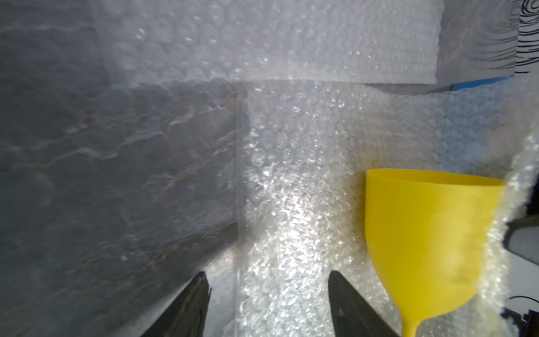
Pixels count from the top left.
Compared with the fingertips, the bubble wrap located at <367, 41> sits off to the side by 3.2 inches to the right.
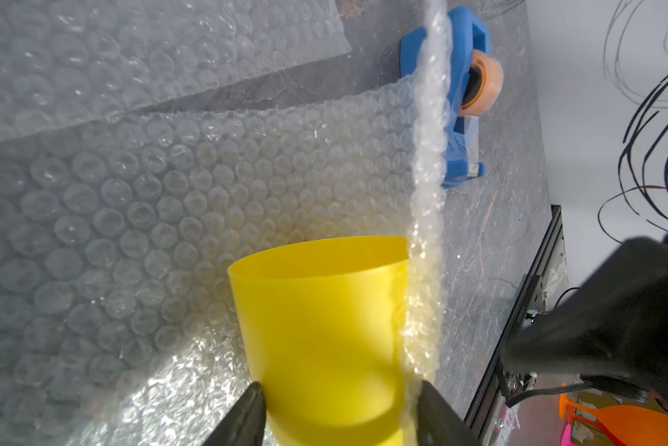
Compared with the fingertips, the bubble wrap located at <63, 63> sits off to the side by 3.7 inches to the left.
